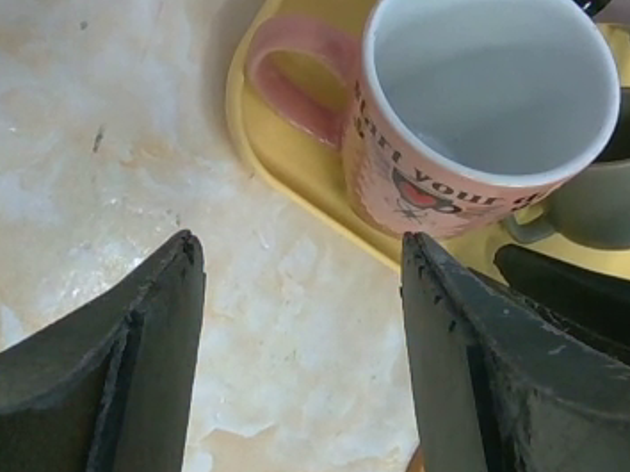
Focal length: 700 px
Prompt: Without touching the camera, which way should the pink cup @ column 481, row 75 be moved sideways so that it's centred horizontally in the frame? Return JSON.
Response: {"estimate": "left"}

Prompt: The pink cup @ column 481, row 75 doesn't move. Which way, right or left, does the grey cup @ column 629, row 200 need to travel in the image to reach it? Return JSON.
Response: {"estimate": "left"}

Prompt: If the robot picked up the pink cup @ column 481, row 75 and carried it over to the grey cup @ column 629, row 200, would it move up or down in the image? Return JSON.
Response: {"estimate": "down"}

